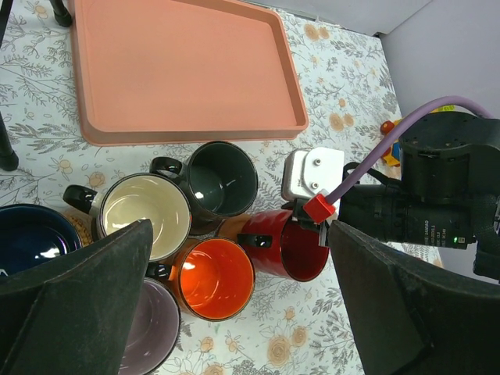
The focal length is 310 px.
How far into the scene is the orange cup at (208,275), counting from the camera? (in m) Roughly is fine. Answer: 0.40 m.
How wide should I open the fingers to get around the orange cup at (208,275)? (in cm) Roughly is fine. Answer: 9 cm.
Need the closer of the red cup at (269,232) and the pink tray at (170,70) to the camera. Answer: The red cup.
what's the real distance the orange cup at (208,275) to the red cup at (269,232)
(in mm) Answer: 108 mm.
